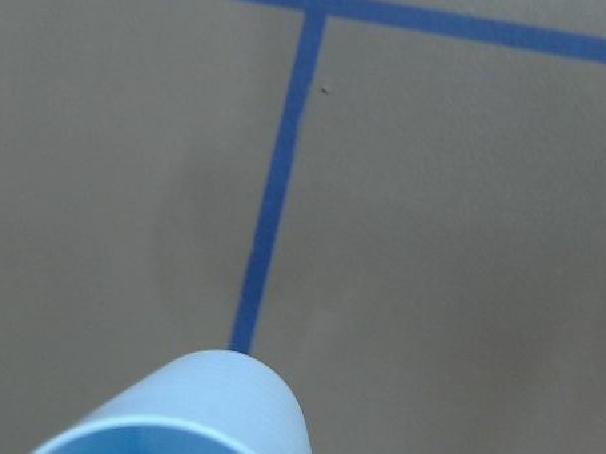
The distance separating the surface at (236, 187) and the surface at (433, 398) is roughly 12 cm.
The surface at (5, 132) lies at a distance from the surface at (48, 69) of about 4 cm.
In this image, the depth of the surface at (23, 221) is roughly 29 cm.
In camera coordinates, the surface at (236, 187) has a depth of 28 cm.
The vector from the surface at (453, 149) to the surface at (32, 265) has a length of 20 cm.
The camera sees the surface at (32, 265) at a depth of 29 cm.
